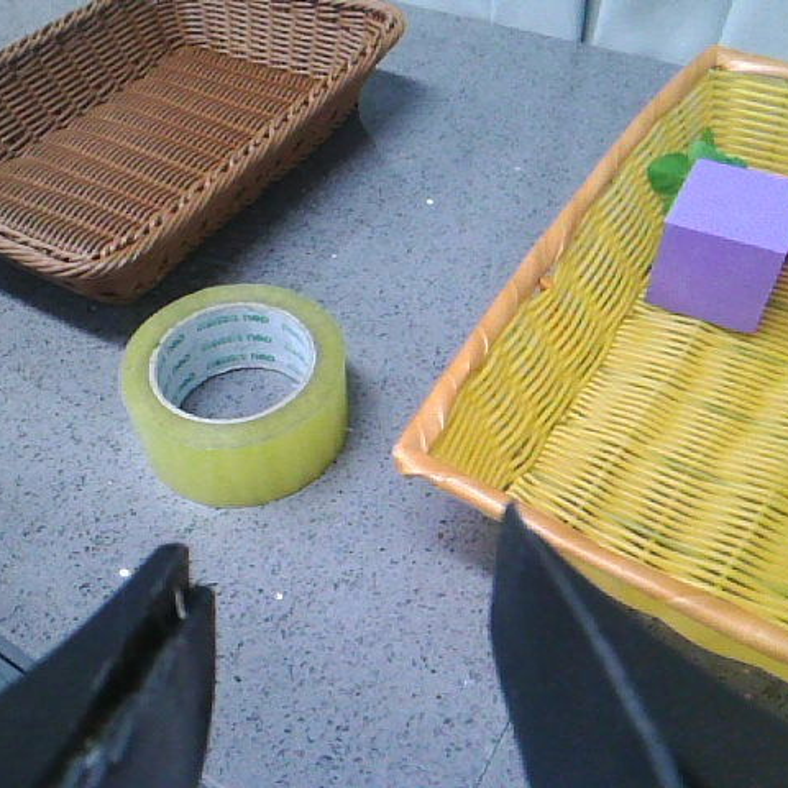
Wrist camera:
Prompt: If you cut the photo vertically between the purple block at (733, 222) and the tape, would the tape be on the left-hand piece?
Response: yes

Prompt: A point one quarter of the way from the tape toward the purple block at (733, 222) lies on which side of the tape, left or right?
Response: right

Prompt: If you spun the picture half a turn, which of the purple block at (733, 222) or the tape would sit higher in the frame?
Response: the tape

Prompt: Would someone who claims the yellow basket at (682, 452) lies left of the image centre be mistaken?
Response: yes

